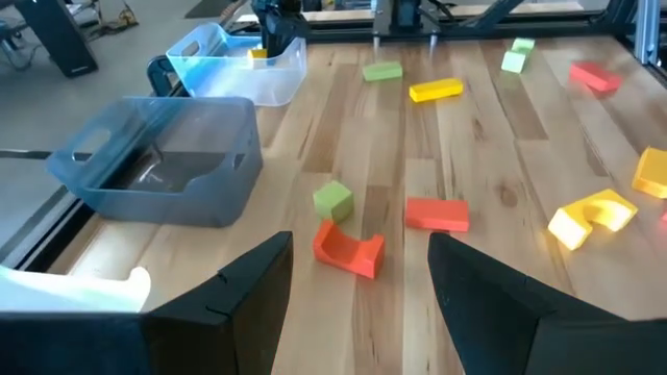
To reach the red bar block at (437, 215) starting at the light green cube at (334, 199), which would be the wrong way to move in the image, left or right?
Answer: Left
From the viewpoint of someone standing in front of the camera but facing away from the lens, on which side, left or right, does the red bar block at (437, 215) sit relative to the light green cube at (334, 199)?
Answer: Right
